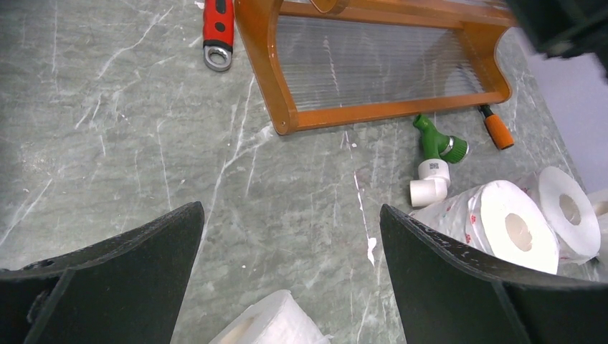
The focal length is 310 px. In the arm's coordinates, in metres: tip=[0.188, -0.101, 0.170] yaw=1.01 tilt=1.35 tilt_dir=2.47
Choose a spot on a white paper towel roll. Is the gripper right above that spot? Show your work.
White paper towel roll: pixel (273, 322)
Spot straight below the gripper: (215, 260)
Gap right in the image ≈ 0.021 m
Gap up in the image ≈ -0.051 m
Image right, in the arm's axes = (cos(yaw), sin(yaw)) = (cos(1.01), sin(1.01)) = (0.532, 0.847)
Image up, in the arm's axes = (-sin(yaw), cos(yaw)) = (-0.847, 0.532)
Move = gap right · image right + gap up · image up = 0.021 · (0.532, 0.847) + (-0.051) · (-0.847, 0.532) = (0.054, -0.009) m
New position = tip + move = (0.188, -0.101) + (0.054, -0.009) = (0.242, -0.110) m
Length of the move = √(0.054² + (-0.009)²) = 0.055 m
Lined up (within 0.02 m)? 0.055 ≥ 0.02, so no
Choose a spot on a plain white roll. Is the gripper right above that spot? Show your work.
Plain white roll: pixel (550, 186)
Spot straight below the gripper: (215, 260)
Gap right in the image ≈ 0.352 m
Gap up in the image ≈ 0.096 m
Image right, in the arm's axes = (cos(yaw), sin(yaw)) = (cos(1.01), sin(1.01)) = (0.532, 0.847)
Image up, in the arm's axes = (-sin(yaw), cos(yaw)) = (-0.847, 0.532)
Move = gap right · image right + gap up · image up = 0.352 · (0.532, 0.847) + 0.096 · (-0.847, 0.532) = (0.106, 0.349) m
New position = tip + move = (0.188, -0.101) + (0.106, 0.349) = (0.294, 0.248) m
Length of the move = √(0.106² + 0.349²) = 0.365 m
Lined up (within 0.02 m)? 0.365 ≥ 0.02, so no
